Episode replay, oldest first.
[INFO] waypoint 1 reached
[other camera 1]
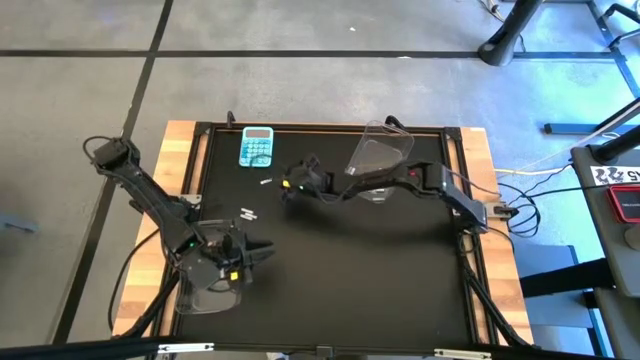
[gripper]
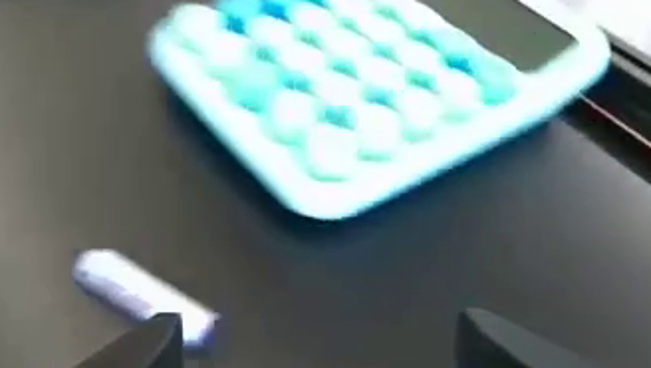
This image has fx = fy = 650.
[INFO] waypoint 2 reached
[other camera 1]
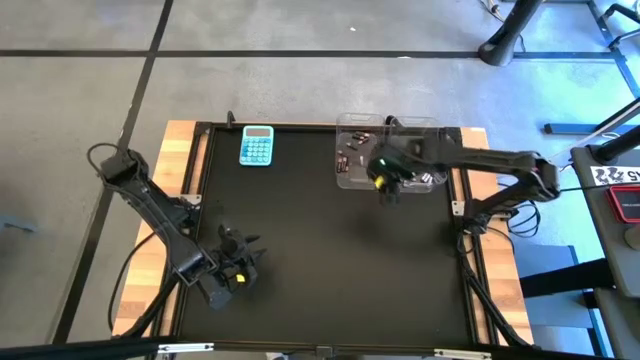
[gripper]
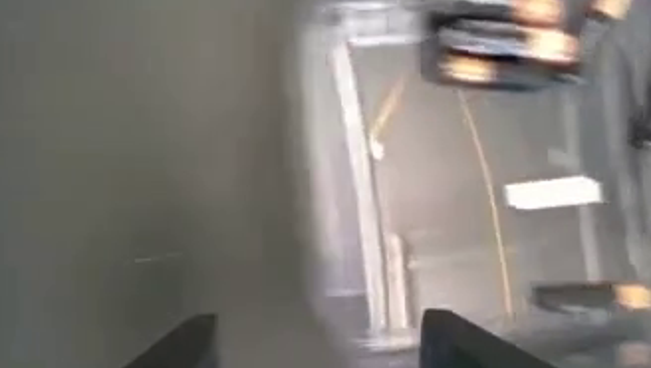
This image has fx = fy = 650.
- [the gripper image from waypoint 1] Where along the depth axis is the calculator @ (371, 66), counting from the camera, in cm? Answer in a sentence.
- The camera is separated from the calculator @ (371, 66) by 25.3 cm.
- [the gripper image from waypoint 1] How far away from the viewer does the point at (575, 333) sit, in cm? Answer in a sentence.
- The point at (575, 333) is at a depth of 20.1 cm.
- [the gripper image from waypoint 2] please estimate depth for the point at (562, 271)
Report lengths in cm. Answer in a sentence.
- In camera coordinates, the point at (562, 271) has a depth of 28.5 cm.
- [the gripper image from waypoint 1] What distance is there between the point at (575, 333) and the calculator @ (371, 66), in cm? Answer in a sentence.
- As the crow flies, the point at (575, 333) to the calculator @ (371, 66) is 11.9 cm.
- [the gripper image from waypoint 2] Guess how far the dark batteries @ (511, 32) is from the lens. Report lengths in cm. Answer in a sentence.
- The z-distance from the camera to the dark batteries @ (511, 32) is 28.8 cm.
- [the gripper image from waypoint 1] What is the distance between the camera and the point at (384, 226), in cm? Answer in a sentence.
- Looking through the camera, the point at (384, 226) is about 22.1 cm away.
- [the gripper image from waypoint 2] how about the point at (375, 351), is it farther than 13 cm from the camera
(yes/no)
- Yes
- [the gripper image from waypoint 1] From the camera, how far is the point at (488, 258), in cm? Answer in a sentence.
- The point at (488, 258) lies at roughly 21.8 cm from the camera.
